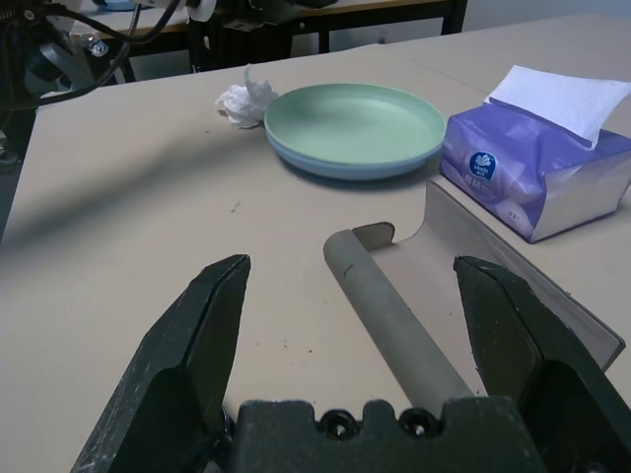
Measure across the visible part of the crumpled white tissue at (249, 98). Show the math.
Real size ≈ 6.5 cm
Edge pixels: (229, 121), (266, 80)
Apparent size = √((266 − 229)² + (121 − 80)²) = 55 px
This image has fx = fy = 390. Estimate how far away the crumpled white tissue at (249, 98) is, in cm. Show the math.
Depth = focal length × real size ÷ apparent size = 390 × 6.5 ÷ 55 = 46.1 cm
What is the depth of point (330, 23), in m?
1.123
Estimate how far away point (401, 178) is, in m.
0.364
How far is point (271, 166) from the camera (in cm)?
38.6
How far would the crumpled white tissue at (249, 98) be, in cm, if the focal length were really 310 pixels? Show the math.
Depth = focal length × real size ÷ apparent size = 310 × 6.5 ÷ 55 = 36.6 cm
